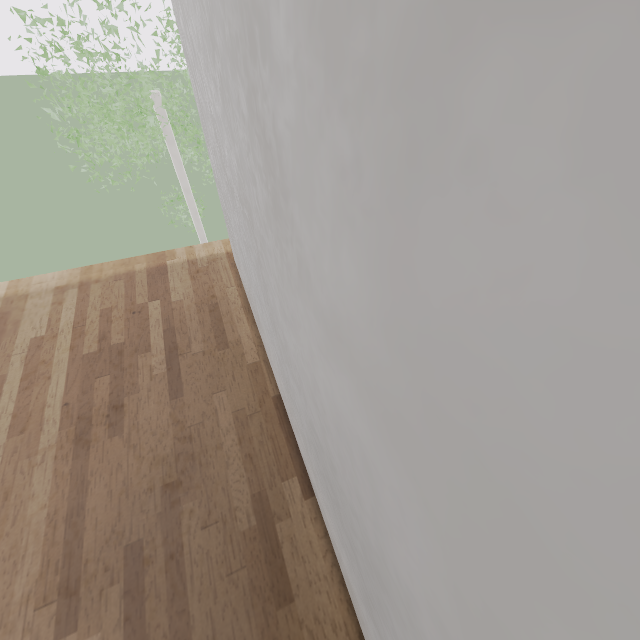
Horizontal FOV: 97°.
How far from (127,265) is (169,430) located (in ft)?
4.11

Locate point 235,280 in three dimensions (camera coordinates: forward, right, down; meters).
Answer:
(1.878, -0.566, -0.265)

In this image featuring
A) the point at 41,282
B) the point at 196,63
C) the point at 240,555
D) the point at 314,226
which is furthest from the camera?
the point at 41,282

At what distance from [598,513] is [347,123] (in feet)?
0.72

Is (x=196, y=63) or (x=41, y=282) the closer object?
(x=196, y=63)

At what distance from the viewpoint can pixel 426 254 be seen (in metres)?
0.14

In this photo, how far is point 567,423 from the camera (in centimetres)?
9.8

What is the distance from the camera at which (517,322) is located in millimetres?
105

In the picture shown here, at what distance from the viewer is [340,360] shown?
12.77 inches

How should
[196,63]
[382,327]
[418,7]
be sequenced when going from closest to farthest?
[418,7]
[382,327]
[196,63]

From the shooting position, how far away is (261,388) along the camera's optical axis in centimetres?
142.0

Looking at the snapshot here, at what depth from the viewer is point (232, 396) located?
1.39 m

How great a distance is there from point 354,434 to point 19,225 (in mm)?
24304

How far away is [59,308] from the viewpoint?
1.66 metres

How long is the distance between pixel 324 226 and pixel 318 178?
4.0 centimetres

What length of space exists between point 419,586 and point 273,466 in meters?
1.03

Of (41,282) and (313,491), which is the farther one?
(41,282)

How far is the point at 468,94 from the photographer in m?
0.10

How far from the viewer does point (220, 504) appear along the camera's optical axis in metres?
1.11

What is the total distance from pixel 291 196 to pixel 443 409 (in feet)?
0.90

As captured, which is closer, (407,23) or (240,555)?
(407,23)

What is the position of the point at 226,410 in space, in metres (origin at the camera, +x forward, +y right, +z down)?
(1.343, -0.448, 0.434)

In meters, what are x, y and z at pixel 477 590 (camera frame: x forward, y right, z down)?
(0.185, 0.104, 0.178)
